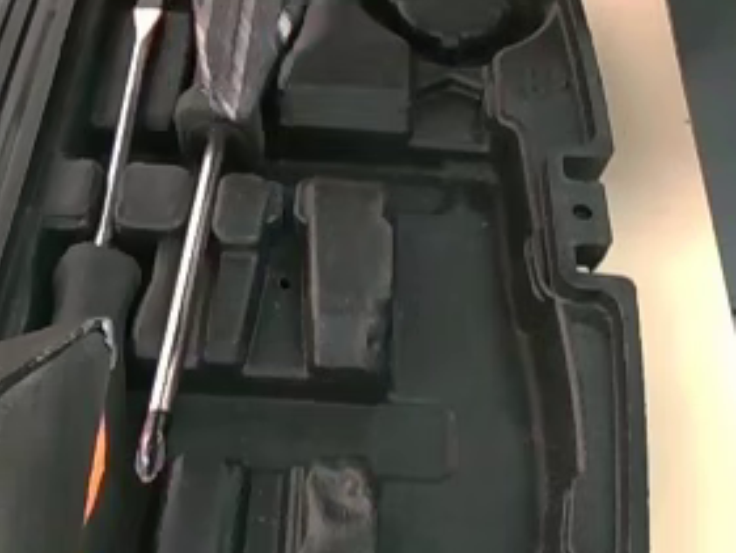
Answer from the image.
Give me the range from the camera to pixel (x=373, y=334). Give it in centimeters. ~22.8 cm
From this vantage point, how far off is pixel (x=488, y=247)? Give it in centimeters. ~26.3 cm
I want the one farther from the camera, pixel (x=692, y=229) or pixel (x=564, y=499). pixel (x=692, y=229)
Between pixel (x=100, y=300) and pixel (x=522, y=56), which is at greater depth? pixel (x=522, y=56)
